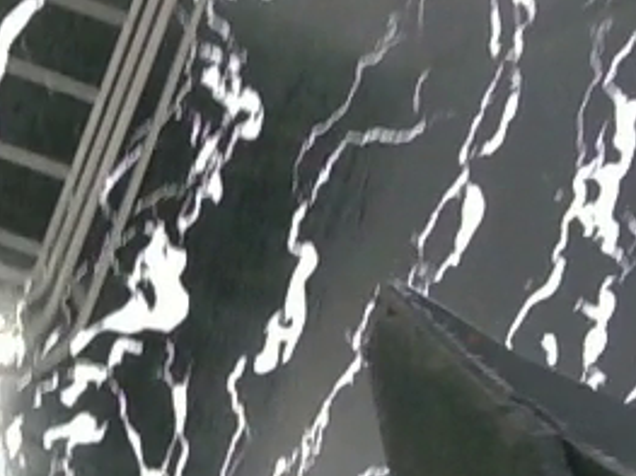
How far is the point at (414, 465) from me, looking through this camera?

12.8 centimetres

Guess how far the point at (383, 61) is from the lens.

39.1 centimetres

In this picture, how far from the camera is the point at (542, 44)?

40.9 centimetres

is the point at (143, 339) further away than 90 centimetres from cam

no

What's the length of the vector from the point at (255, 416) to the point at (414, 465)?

26.0 centimetres

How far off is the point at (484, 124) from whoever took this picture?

40.4 centimetres

